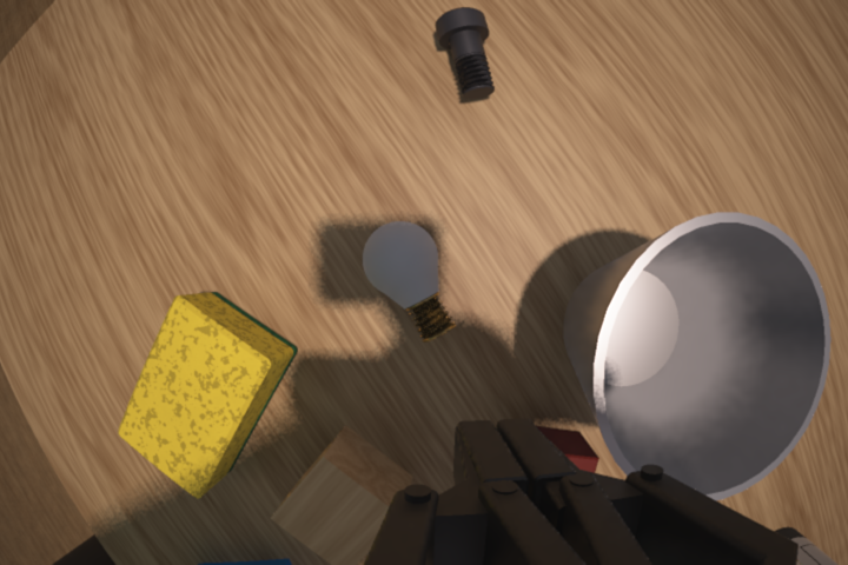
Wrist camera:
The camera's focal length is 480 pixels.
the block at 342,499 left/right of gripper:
left
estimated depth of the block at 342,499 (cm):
18.8
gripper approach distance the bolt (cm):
9.1
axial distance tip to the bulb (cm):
8.1
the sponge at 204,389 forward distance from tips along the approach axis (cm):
8.4
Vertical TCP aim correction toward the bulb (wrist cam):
up
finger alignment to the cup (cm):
11.4 to the right, 0.8 up
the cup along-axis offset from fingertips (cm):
6.4
